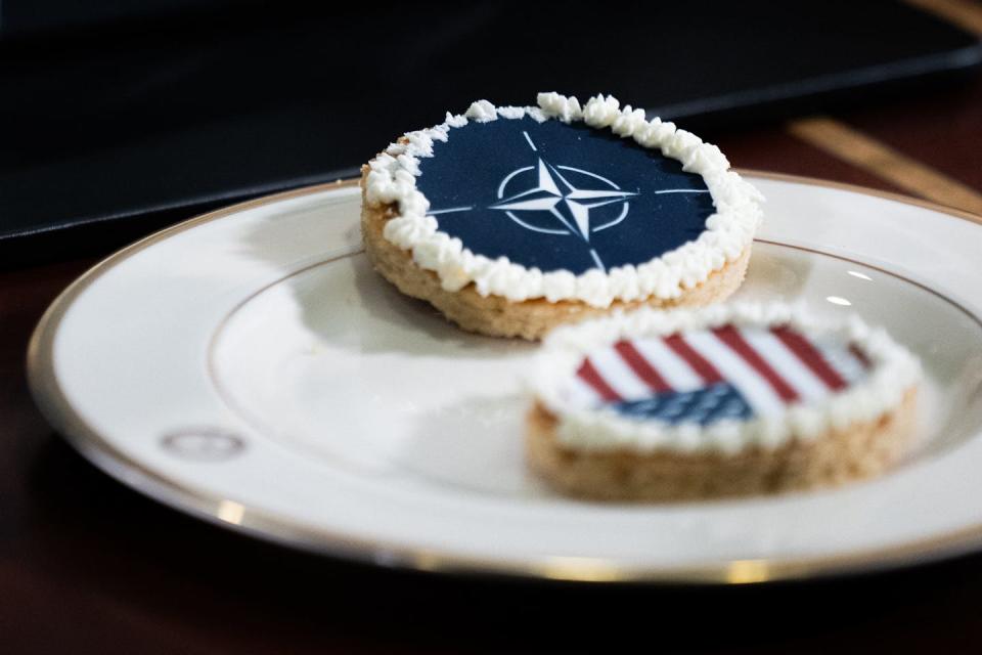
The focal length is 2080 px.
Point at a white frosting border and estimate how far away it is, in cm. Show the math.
Position in the image: (567, 284)
Opposite edges: (367, 201), (760, 219)
Apparent size = √((760 − 367)² + (219 − 201)²) = 393 px
True size ≈ 7.1 cm
Depth = focal length × true size ÷ apparent size = 2080 × 7.1 ÷ 393 = 37.6 cm
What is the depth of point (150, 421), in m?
0.33
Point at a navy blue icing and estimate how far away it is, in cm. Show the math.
Position in the image: (564, 190)
Opposite edges: (418, 178), (711, 213)
Apparent size = √((711 − 418)² + (213 − 178)²) = 295 px
True size ≈ 5.5 cm
Depth = focal length × true size ÷ apparent size = 2080 × 5.5 ÷ 295 = 38.8 cm
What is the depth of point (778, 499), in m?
0.31
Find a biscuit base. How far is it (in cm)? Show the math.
Position in the image: (719, 469)
Opposite edges: (538, 472), (906, 450)
Apparent size = √((906 − 538)² + (472 − 450)²) = 369 px
True size ≈ 5.6 cm
Depth = focal length × true size ÷ apparent size = 2080 × 5.6 ÷ 369 = 31.6 cm
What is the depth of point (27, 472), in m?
0.34
